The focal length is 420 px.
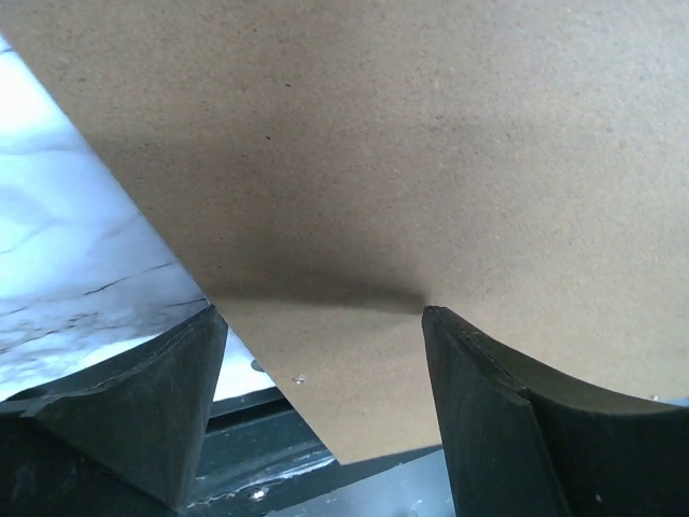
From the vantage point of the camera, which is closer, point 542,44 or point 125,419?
point 125,419

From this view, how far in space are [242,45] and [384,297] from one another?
97 millimetres

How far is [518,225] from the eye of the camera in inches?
5.66

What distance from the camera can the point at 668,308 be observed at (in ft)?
0.650

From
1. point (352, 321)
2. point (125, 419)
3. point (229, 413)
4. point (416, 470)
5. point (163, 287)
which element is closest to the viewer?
point (125, 419)

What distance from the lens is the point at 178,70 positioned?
0.092 meters

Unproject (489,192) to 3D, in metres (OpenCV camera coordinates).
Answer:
(0.044, -0.022, 0.132)

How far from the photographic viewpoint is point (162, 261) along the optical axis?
0.127 m

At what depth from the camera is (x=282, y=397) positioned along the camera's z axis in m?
0.207

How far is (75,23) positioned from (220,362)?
0.100 meters

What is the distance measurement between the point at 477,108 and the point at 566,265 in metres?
0.083

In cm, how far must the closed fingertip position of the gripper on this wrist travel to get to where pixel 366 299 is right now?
1.7

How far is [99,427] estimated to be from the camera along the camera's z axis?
70 millimetres

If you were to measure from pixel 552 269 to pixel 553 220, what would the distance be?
1.03 inches

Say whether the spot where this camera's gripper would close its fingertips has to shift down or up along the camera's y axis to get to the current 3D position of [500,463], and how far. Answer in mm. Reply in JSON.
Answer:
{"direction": "down", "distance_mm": 21}

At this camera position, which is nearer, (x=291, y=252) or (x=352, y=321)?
(x=291, y=252)

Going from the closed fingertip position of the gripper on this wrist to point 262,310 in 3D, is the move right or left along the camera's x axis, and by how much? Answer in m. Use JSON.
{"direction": "left", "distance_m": 0.024}

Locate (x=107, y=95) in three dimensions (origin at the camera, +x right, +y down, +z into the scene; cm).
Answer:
(-5.3, -3.7, 9.2)

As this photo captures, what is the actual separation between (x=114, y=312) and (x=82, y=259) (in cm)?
2.3

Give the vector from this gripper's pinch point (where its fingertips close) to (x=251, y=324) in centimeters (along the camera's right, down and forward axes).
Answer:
(-2.9, 0.4, 0.6)

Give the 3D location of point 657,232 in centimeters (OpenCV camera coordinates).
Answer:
(11.8, -1.2, 15.8)

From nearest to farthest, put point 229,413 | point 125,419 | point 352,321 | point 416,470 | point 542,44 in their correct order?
1. point 125,419
2. point 542,44
3. point 352,321
4. point 229,413
5. point 416,470

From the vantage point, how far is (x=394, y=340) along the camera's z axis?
179mm

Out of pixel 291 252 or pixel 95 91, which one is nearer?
pixel 95 91

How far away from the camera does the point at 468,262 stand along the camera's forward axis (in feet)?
0.499

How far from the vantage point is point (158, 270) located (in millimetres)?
128

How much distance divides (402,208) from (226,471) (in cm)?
18.3
